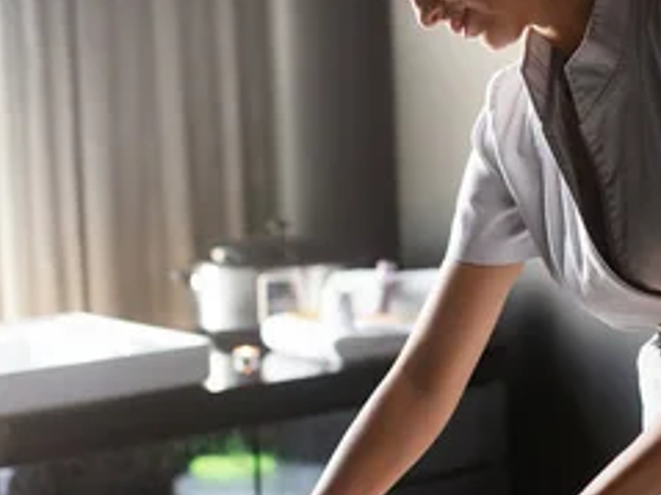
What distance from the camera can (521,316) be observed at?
3295mm

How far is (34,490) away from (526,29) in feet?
4.37

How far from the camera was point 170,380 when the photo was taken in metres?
2.75

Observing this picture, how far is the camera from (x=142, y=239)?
3.32 meters

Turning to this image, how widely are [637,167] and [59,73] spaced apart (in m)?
1.78

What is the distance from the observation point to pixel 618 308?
5.54ft

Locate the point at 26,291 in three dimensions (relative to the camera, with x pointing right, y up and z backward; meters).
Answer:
(-0.58, -0.09, -3.18)

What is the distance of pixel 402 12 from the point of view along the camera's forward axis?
352 centimetres

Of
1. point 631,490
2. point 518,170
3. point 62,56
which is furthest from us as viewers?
point 62,56

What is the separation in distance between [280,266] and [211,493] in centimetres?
56

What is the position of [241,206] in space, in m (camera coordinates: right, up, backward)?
(-0.18, 0.09, -3.44)

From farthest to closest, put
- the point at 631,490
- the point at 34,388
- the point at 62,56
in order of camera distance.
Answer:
1. the point at 62,56
2. the point at 34,388
3. the point at 631,490

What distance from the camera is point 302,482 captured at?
9.49ft

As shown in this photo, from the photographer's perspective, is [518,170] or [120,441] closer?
[518,170]

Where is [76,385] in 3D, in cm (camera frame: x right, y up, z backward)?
(-41, -22, -266)

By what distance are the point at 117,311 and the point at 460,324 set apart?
1548 mm

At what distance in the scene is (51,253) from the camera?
320cm

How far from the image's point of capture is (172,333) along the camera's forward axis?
292 centimetres

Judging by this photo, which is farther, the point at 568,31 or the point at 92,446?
the point at 92,446

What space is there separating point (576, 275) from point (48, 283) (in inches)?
67.0

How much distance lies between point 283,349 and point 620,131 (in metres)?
1.53

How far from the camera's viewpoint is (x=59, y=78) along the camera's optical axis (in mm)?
3176

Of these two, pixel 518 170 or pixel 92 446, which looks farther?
pixel 92 446
